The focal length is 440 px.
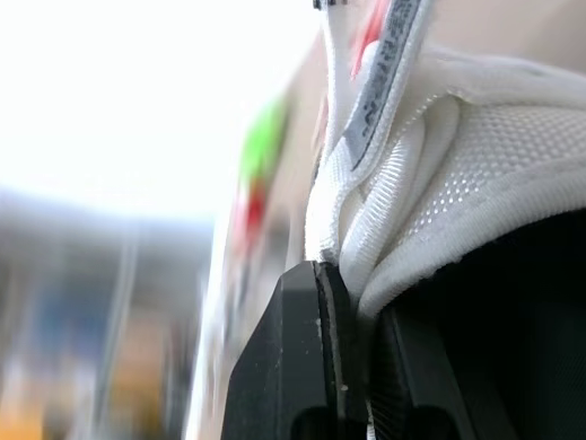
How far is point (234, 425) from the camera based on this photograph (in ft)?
0.196

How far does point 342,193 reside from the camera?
78 mm

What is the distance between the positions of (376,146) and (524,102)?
0.088ft

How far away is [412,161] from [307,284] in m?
0.026

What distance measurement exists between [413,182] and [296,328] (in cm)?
2.9

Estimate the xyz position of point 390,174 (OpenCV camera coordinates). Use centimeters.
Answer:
(1.6, -0.7, 7.1)

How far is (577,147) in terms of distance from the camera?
63 millimetres

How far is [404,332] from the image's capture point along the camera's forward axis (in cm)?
6.2

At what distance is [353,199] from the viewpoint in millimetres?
76

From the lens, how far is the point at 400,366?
0.194ft

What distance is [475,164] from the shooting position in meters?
0.065

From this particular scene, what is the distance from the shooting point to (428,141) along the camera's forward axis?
2.77 inches

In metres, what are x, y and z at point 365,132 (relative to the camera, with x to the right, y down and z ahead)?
(0.012, -0.014, 0.073)

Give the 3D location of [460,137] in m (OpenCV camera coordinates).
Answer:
(0.027, -0.013, 0.070)

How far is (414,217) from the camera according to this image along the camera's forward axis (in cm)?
6.9
